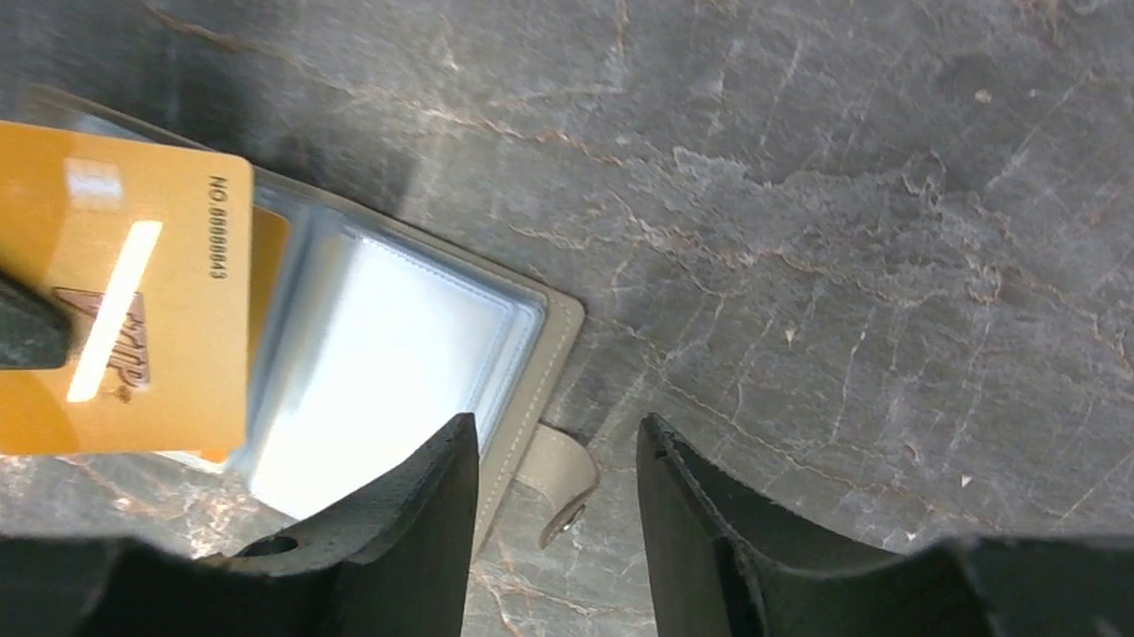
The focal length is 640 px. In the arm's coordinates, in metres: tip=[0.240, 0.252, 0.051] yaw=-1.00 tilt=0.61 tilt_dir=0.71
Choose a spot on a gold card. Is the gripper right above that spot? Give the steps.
Gold card: at (110, 219)
Where the gripper would land: (572, 368)
Error right in the image ~ -0.089 m
Error up in the image ~ 0.049 m
Image right, in the arm's axes = (cos(yaw), sin(yaw)) = (cos(-1.00), sin(-1.00)) = (0.540, -0.841)
Image up, in the arm's axes = (-sin(yaw), cos(yaw)) = (0.841, 0.540)
Move = error right * image right + error up * image up = -0.089 * (0.540, -0.841) + 0.049 * (0.841, 0.540) = (-0.007, 0.101) m
Goal = tip + move = (0.240, 0.252) + (-0.007, 0.101) = (0.233, 0.353) m
Distance to move = sqrt((-0.007)**2 + 0.101**2) = 0.101 m
Lined up (within 0.02 m)? 0.101 >= 0.02, so no
